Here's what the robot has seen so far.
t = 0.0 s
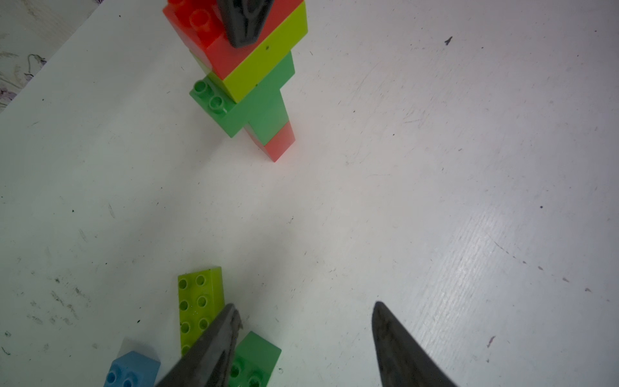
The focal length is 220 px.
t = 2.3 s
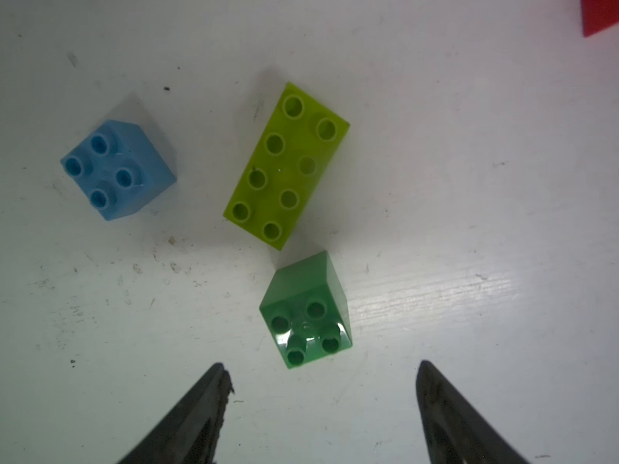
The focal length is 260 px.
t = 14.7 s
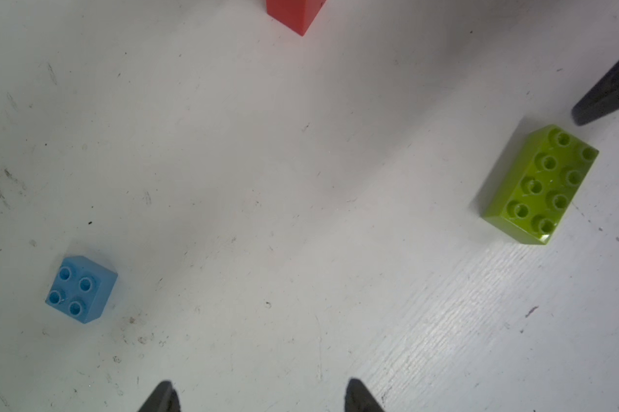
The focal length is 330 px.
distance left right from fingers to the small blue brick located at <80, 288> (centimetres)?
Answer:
11.9 cm to the left.
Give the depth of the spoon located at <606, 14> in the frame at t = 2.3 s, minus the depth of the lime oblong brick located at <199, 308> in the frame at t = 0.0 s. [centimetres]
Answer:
-7.4 cm.
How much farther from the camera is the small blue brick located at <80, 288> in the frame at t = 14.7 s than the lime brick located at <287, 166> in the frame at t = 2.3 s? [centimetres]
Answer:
9.9 cm.
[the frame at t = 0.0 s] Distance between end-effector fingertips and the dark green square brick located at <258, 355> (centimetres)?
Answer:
10.4 cm.
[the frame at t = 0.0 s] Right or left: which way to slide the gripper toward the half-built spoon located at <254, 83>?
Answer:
Left.
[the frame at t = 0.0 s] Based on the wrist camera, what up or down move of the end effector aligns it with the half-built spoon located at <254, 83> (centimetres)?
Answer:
8.3 cm up.
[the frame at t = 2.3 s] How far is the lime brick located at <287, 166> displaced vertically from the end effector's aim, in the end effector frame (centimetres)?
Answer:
5.8 cm up.
